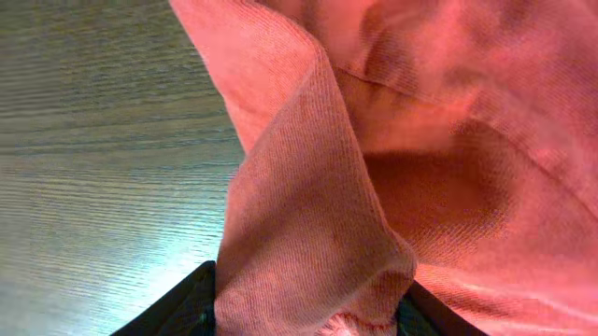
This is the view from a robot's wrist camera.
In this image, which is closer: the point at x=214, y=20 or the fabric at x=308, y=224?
That's the fabric at x=308, y=224.
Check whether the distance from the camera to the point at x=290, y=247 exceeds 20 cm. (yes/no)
No.
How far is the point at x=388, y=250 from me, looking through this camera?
About 7.6 cm.
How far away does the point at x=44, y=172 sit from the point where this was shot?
I'd estimate 15.8 cm.
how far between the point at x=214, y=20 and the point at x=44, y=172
Around 12.9 cm.
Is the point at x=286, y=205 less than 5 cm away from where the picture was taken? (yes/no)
No.
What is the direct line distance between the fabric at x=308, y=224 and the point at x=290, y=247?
About 0.8 cm apart.
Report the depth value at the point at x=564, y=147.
I'd say 8.6 cm.
